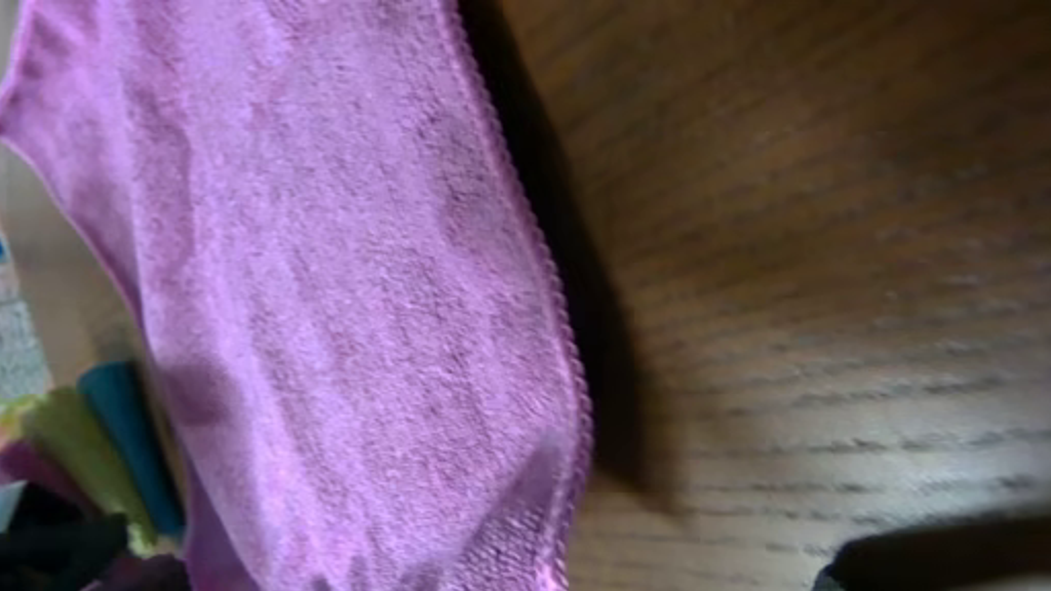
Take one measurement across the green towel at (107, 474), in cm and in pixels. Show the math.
Actual span ≈ 9.6 cm
Endpoints: (39, 403), (150, 518)
Span in the image = √((150 - 39)² + (518 - 403)²) = 160 px
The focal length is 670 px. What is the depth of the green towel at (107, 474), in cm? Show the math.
Depth = focal length × actual span / span in the image = 670 × 9.6 / 160 = 40.2 cm
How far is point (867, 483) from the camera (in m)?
0.09
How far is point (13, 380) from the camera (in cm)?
103.7
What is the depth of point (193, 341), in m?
0.28
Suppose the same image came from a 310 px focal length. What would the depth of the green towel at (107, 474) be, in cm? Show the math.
Depth = focal length × actual span / span in the image = 310 × 9.6 / 160 = 18.6 cm
